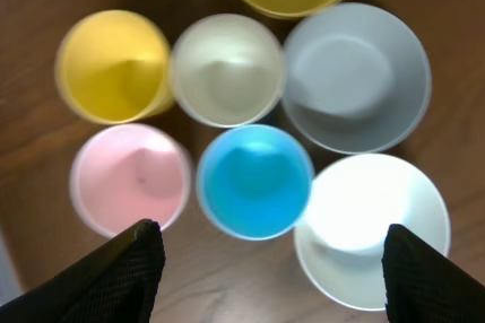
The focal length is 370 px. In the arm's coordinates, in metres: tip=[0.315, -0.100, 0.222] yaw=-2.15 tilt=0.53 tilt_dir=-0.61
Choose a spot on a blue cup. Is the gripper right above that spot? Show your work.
Blue cup: pixel (254, 175)
Going straight down, the gripper lands at: (263, 184)
Gap right in the picture ≈ -0.008 m
Gap up in the picture ≈ 0.008 m
Picture right, in the arm's axes = (cos(yaw), sin(yaw)) = (cos(-2.15), sin(-2.15)) = (-0.547, -0.837)
Picture up, in the arm's axes = (-sin(yaw), cos(yaw)) = (0.837, -0.547)
Move = gap right * picture right + gap up * picture up = -0.008 * (-0.547, -0.837) + 0.008 * (0.837, -0.547) = (0.011, 0.002) m
New position = tip + move = (0.315, -0.100) + (0.011, 0.002) = (0.326, -0.098) m
Distance to move = sqrt(0.011^2 + 0.002^2) = 0.011 m
Lined up (within 0.02 m)? 0.011 < 0.02, so yes
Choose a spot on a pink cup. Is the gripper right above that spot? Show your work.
Pink cup: pixel (131, 164)
Going straight down, the gripper lands at: (263, 184)
Gap right in the picture ≈ -0.116 m
Gap up in the picture ≈ 0.016 m
Picture right, in the arm's axes = (cos(yaw), sin(yaw)) = (cos(-2.15), sin(-2.15)) = (-0.547, -0.837)
Picture up, in the arm's axes = (-sin(yaw), cos(yaw)) = (0.837, -0.547)
Move = gap right * picture right + gap up * picture up = -0.116 * (-0.547, -0.837) + 0.016 * (0.837, -0.547) = (0.077, 0.088) m
New position = tip + move = (0.315, -0.100) + (0.077, 0.088) = (0.392, -0.012) m
Distance to move = sqrt(0.077^2 + 0.088^2) = 0.117 m
Lined up (within 0.02 m)? 0.117 >= 0.02, so no
